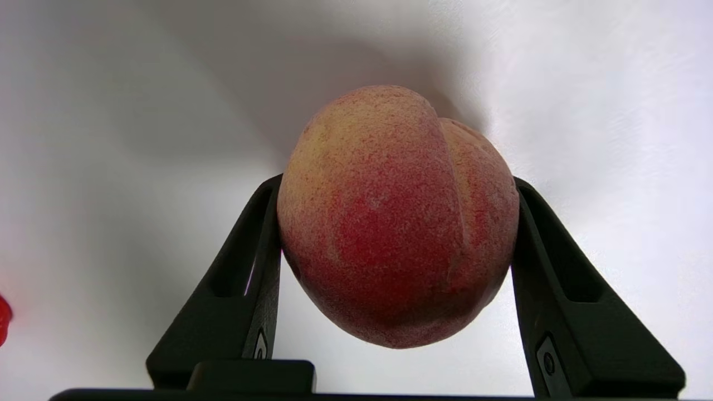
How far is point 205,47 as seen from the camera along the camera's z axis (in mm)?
125

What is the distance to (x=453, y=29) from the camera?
0.12 meters

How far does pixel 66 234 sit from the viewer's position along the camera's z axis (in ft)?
0.56

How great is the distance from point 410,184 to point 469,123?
72 millimetres

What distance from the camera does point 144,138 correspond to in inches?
5.66

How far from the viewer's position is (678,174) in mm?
150

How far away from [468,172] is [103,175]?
151 millimetres

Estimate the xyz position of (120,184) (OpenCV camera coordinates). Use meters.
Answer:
(-0.103, -0.008, 0.155)

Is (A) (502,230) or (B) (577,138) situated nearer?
(A) (502,230)

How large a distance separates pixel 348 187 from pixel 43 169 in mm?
149

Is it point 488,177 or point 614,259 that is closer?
point 488,177

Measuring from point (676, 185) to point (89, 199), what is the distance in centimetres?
25.6

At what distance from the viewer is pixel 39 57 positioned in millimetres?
127

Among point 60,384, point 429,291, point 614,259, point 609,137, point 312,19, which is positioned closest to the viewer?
point 429,291

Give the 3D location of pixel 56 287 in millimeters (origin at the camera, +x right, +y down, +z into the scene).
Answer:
(-161, 45, 190)

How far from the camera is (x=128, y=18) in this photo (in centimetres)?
12.0

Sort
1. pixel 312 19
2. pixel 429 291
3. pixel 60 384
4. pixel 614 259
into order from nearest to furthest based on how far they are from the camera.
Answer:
pixel 429 291
pixel 312 19
pixel 614 259
pixel 60 384

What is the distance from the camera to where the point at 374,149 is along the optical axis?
8.3cm

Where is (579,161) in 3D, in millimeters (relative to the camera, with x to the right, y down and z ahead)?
(90, -17, 148)

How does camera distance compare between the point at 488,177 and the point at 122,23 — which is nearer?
the point at 488,177

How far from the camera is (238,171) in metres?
0.15

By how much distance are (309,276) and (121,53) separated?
0.11 m

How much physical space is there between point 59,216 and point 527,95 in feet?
0.69
